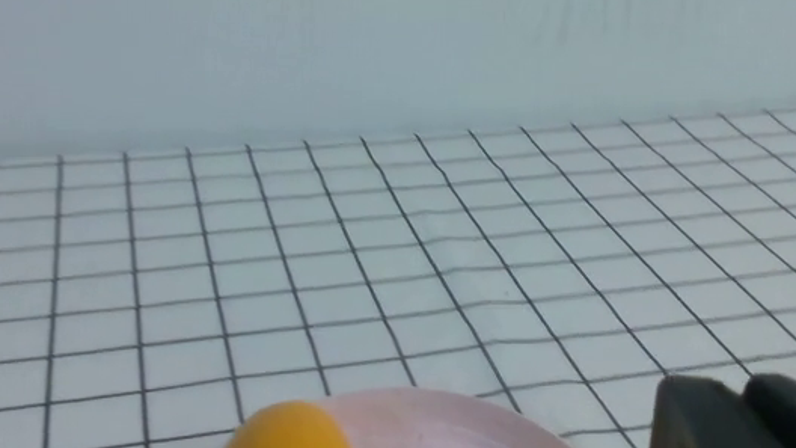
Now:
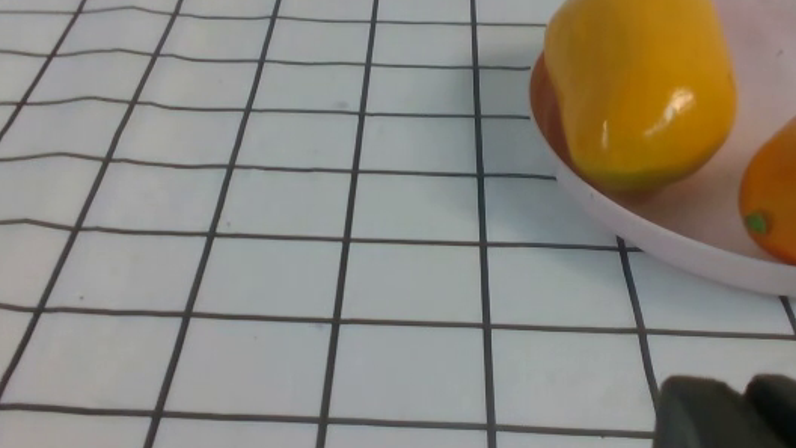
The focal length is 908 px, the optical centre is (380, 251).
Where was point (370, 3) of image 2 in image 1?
[40, 432]
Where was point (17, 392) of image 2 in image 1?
out of view
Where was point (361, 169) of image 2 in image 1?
out of view
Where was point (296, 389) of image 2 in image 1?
out of view
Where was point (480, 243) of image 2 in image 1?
out of view
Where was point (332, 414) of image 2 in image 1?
out of view
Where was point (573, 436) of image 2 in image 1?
out of view
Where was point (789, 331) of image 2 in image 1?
out of view
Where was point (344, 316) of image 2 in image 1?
out of view
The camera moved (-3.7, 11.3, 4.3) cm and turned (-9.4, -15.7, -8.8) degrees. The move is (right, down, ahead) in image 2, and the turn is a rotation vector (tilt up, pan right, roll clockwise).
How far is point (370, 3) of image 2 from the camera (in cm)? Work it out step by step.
Same point in image 1: (40, 432)
Lens distortion: small
With the camera's turn undone = (40, 432) rotated by (9.4, 15.7, 8.8) degrees = (295, 243)
Disparity in y = 243 - 3 = 240 px
Pixels from centre = 243 - 251 = -8 px
Depth = (focal length * move down - pixels from centre * move ahead) / disparity = (908 * 11.3 - (-8) * 4.3) / 240 = (10260.4 - (-34.4)) / 240 = 10294.8 / 240 = 42.9 cm
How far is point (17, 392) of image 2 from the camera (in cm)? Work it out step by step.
Same point in image 1: out of view, so can't triangulate
Depth by eye ~ 26.6 cm
